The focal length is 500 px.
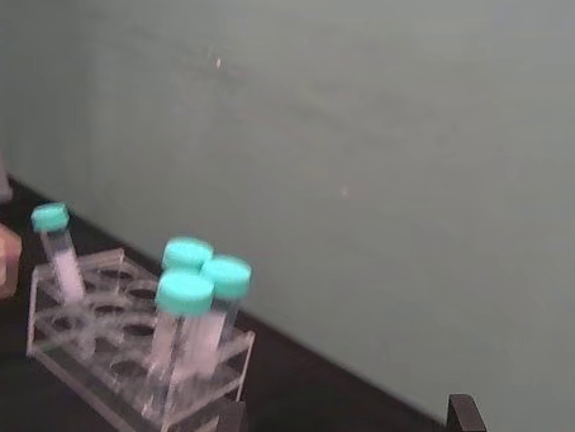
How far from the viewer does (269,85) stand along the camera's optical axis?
35.51 inches

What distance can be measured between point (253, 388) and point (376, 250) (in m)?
0.466

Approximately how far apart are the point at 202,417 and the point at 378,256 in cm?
52.8

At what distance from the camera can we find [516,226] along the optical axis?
0.709m

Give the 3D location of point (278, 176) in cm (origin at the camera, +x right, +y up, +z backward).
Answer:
(-1.6, 7.1, -92.7)

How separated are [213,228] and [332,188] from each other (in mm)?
294

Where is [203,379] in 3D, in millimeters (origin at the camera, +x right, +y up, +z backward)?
(-59, -115, -351)

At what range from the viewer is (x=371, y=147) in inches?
32.07

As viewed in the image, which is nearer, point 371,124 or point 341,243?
point 371,124

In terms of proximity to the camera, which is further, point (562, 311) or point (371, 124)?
point (371, 124)

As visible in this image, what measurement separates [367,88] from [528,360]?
0.498 meters

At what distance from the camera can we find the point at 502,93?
2.259ft

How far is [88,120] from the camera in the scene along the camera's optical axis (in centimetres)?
118.4

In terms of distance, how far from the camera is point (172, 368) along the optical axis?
1.062ft

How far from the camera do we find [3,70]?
1.322 metres

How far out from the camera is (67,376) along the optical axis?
1.274 feet
